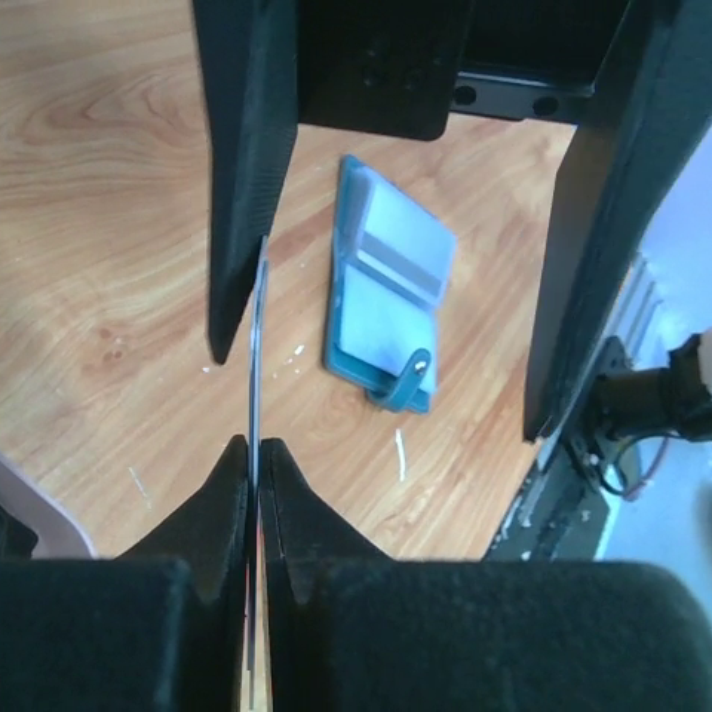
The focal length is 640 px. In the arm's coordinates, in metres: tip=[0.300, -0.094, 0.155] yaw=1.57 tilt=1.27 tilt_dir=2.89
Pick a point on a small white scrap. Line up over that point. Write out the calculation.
Small white scrap: pixel (396, 429)
Going straight down, the gripper lands at: (30, 488)
Gap right in the picture ≈ 0.241 m
Gap up in the picture ≈ 0.060 m
Picture right, in the arm's axes = (cos(yaw), sin(yaw)) = (cos(1.57), sin(1.57)) = (0.001, 1.000)
Picture up, in the arm's axes = (-sin(yaw), cos(yaw)) = (-1.000, 0.001)
Move = gap right · picture right + gap up · picture up = 0.241 · (0.001, 1.000) + 0.060 · (-1.000, 0.001) = (-0.060, 0.241) m
Target = tip + move = (0.300, -0.094) + (-0.060, 0.241) = (0.240, 0.147) m
Distance to move = √((-0.060)² + 0.241²) = 0.248 m
Already lined up (within 0.02 m)? 0.248 ≥ 0.02, so no
